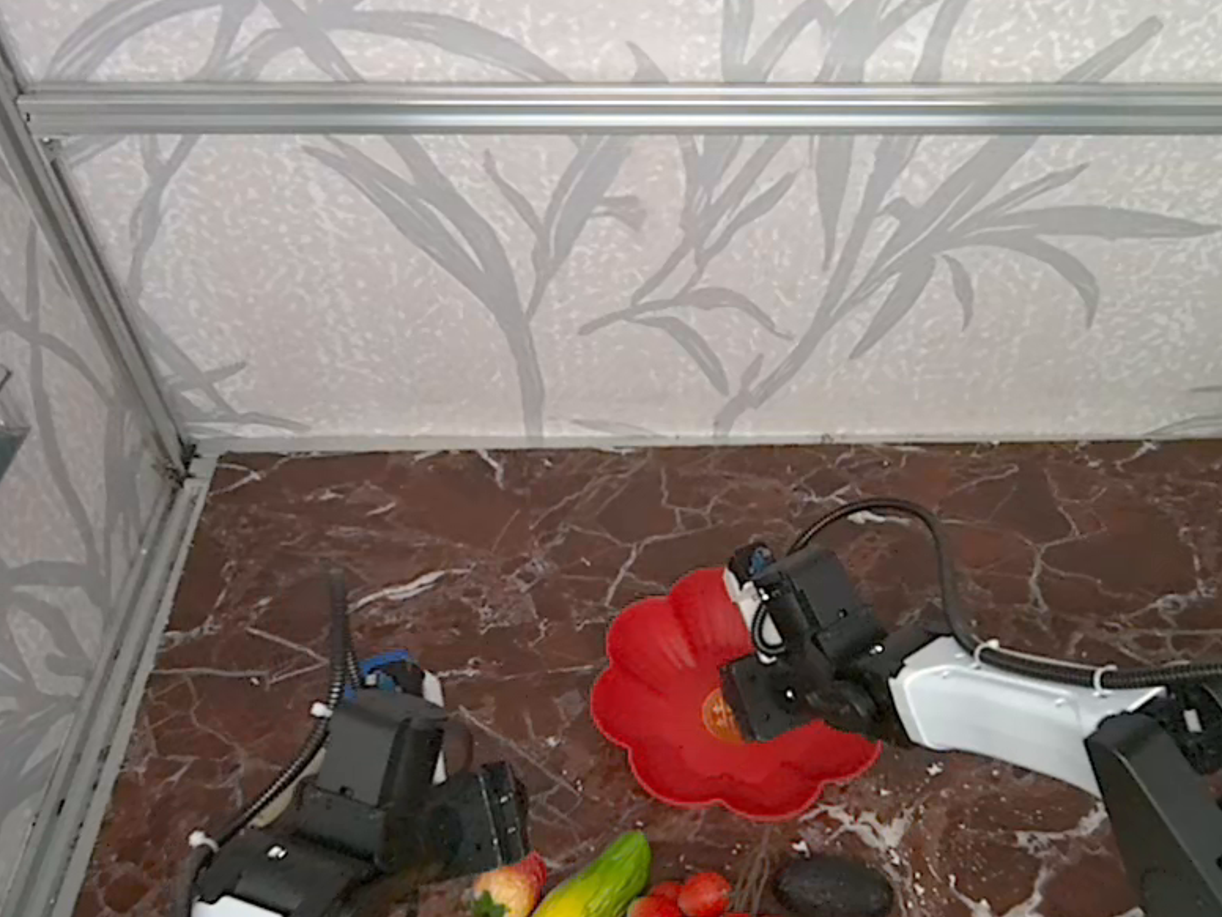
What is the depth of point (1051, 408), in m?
1.258
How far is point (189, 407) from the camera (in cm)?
123.2
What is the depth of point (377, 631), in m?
1.089
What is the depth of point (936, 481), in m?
1.219
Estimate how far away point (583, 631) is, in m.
1.091
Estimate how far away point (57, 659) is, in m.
1.061
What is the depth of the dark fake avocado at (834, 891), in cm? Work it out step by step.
Physical size ≈ 9.0 cm
Edge pixels: (775, 891), (892, 891)
Size in the image = 892 - 775 = 117 px
Focal length ≈ 1160 px
Distance = focal length × physical size / size in the image = 1160 × 9.0 / 117 = 89.2 cm
